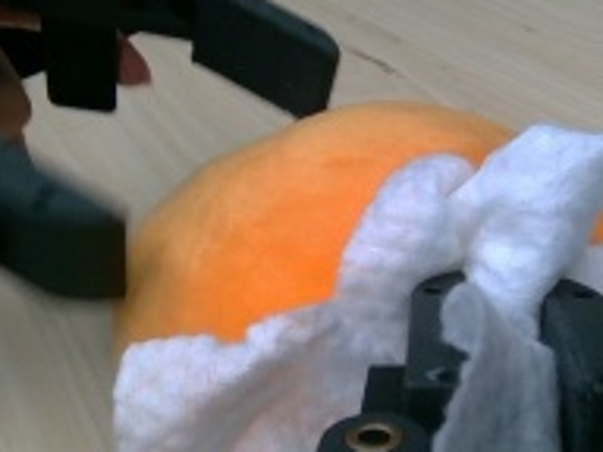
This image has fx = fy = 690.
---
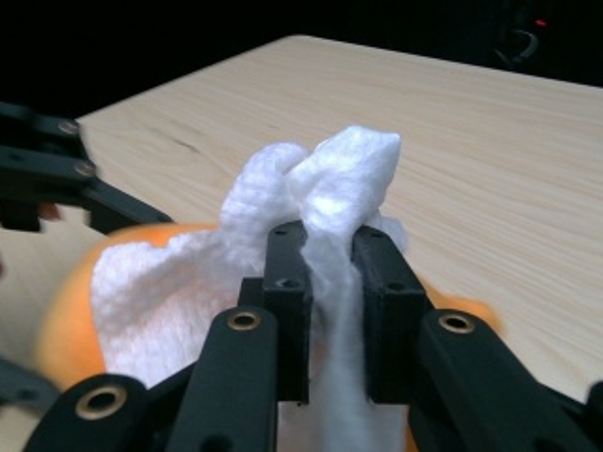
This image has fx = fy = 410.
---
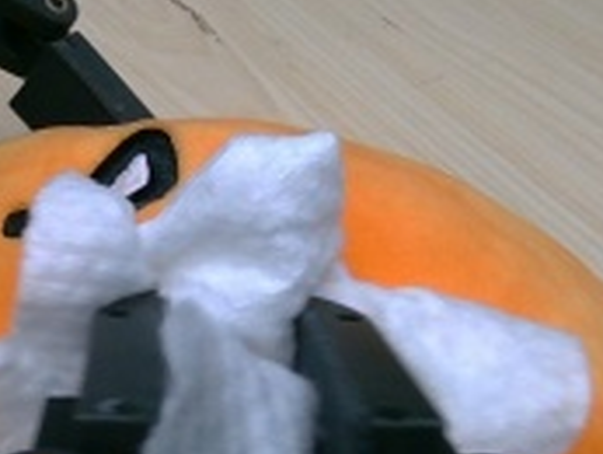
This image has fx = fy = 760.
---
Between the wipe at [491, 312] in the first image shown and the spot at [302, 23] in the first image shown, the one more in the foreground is the wipe at [491, 312] in the first image shown.
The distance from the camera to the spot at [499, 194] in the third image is 29 centimetres.
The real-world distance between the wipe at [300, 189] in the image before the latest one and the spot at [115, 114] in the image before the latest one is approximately 47 centimetres.
